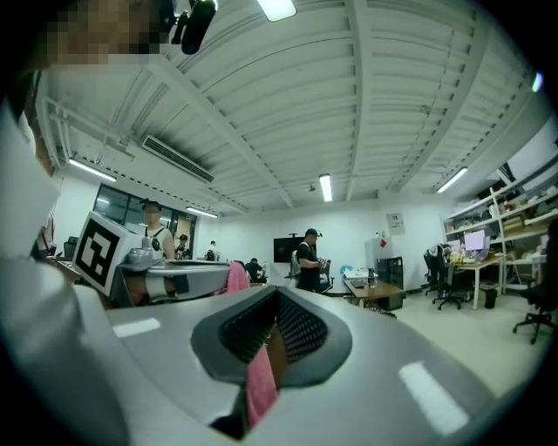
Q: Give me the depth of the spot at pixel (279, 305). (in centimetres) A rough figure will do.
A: 10 centimetres
